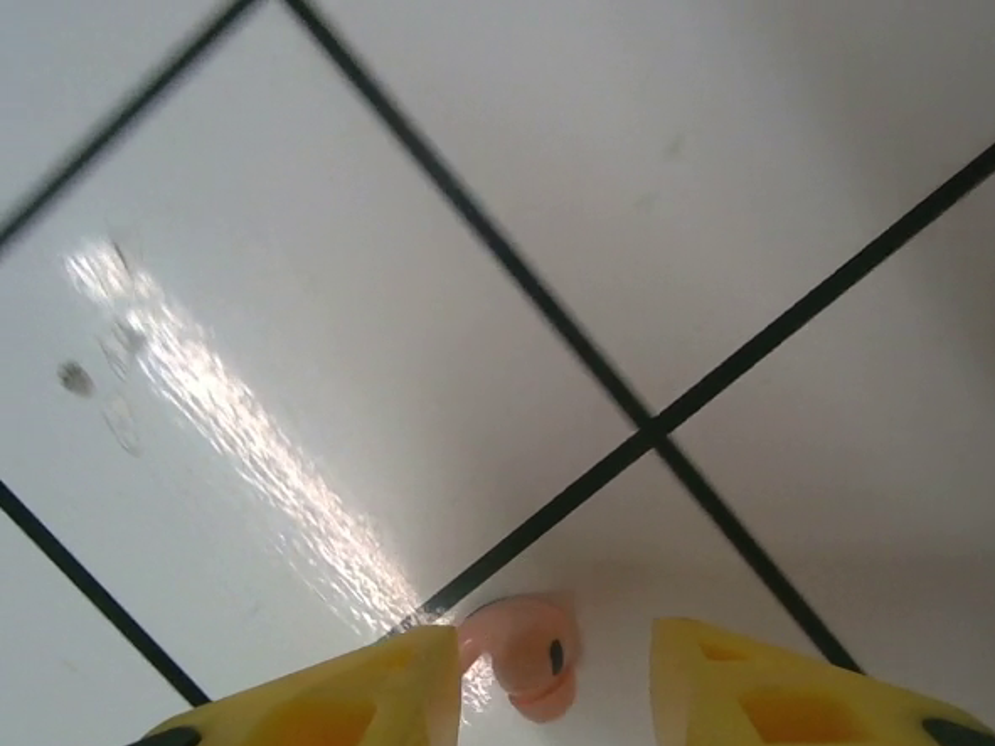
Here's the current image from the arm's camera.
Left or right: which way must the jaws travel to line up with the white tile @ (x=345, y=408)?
Hmm, left.
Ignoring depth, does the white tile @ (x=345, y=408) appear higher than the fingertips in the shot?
Yes.
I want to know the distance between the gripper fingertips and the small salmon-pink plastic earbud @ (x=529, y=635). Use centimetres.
About 2.9 cm.
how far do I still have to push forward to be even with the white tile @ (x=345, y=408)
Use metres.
0.039 m in the pointing direction.
